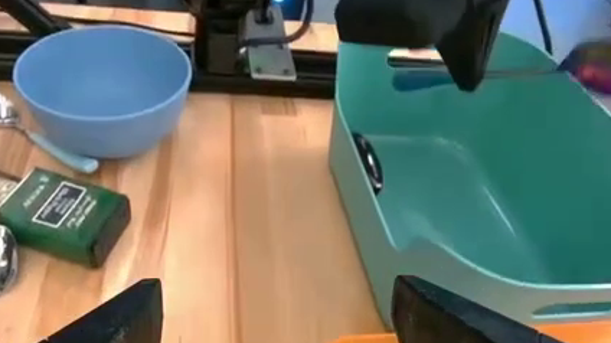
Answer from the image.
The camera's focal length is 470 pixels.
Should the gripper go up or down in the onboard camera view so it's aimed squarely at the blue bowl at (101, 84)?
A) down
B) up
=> B
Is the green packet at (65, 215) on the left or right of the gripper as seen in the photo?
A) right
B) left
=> B
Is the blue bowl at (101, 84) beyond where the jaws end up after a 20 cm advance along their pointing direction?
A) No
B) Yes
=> B
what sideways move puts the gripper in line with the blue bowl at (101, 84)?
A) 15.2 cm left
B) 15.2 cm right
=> A
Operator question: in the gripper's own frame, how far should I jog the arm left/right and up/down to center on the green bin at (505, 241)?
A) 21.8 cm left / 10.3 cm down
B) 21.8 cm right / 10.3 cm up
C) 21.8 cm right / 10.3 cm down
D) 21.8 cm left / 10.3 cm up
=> C
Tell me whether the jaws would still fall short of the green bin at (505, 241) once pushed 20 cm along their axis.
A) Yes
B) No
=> A
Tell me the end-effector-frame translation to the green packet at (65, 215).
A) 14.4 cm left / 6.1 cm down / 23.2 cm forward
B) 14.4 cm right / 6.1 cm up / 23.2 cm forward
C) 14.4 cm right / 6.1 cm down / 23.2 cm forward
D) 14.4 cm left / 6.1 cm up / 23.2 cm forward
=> A
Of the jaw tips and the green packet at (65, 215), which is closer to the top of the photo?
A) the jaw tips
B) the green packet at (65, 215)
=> B
